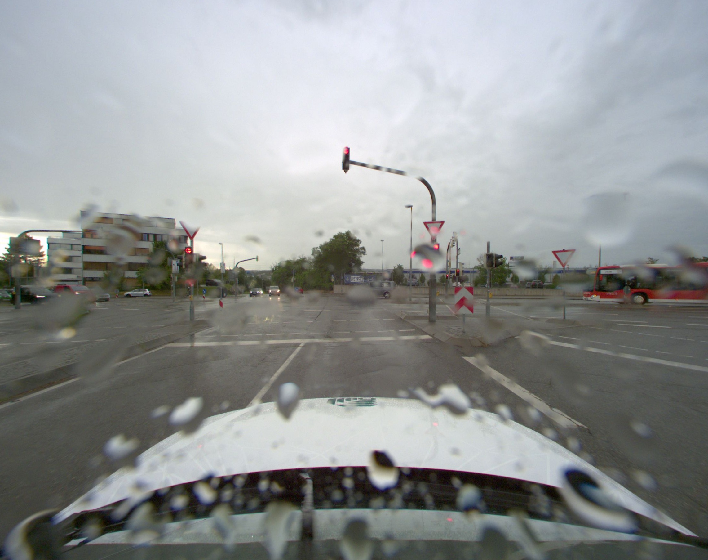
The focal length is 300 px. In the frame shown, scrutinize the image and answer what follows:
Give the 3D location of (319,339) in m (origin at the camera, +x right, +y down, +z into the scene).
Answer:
(-0.97, 1.62, 8.26)

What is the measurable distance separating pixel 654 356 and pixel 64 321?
72.2 ft

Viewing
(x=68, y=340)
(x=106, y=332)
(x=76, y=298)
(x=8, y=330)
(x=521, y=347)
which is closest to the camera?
(x=521, y=347)

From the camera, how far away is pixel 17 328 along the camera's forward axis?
1185 centimetres

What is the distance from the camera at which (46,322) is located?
41.8 ft

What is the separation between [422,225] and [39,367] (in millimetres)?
11303

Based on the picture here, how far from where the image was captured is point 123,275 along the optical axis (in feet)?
203

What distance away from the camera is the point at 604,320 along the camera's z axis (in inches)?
547

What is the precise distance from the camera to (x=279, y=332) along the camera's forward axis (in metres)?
9.81

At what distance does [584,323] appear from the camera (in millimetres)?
11957

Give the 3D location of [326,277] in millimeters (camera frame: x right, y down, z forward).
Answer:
(-5900, -598, 62450)

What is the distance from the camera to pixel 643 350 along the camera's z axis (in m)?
7.40

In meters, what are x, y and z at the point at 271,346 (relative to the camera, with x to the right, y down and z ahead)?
(-2.12, 1.65, 7.55)

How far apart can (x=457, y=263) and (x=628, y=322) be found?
12362mm

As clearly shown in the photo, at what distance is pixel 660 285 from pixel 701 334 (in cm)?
1600

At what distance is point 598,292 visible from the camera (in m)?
23.8

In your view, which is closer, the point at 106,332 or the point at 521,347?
the point at 521,347

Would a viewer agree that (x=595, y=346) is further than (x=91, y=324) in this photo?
No

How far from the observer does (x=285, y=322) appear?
1213 cm

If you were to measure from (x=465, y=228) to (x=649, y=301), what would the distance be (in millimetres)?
21185

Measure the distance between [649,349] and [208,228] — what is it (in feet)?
45.6

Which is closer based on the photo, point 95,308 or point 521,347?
point 521,347

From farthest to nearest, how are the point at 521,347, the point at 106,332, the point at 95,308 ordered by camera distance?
the point at 95,308
the point at 106,332
the point at 521,347
